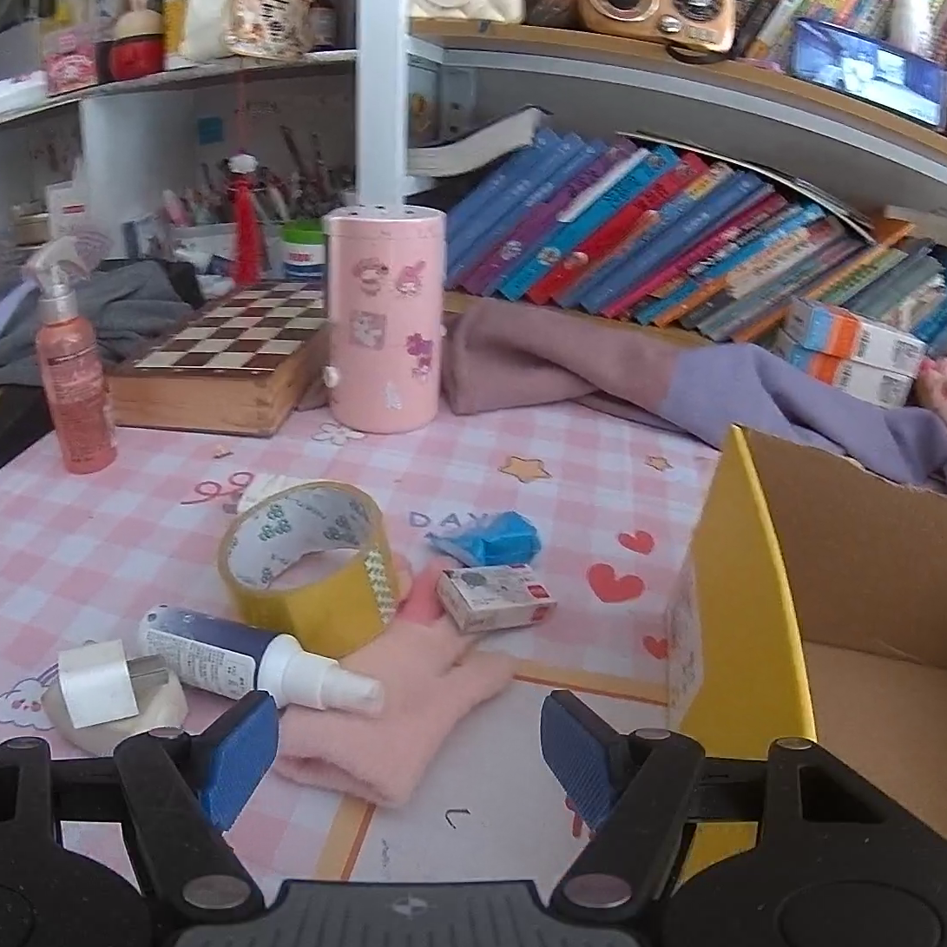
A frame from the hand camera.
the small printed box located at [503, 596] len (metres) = 0.06
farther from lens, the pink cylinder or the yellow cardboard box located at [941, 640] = pink cylinder
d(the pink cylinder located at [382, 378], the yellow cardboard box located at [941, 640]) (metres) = 0.42
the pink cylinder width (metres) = 0.08
